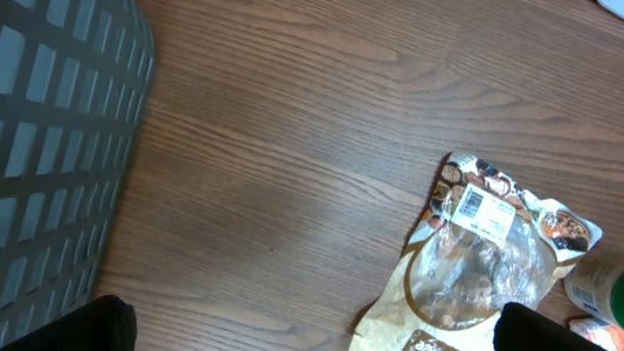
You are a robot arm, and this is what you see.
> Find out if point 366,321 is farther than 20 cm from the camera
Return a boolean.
True
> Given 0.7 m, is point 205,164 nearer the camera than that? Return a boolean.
True
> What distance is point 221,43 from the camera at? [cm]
It's roughly 36.1 cm from the lens.
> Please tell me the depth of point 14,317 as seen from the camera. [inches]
Its depth is about 8.5 in.
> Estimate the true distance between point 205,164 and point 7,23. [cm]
Close to 21.9 cm.
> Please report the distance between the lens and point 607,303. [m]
Maybe 0.322 m.
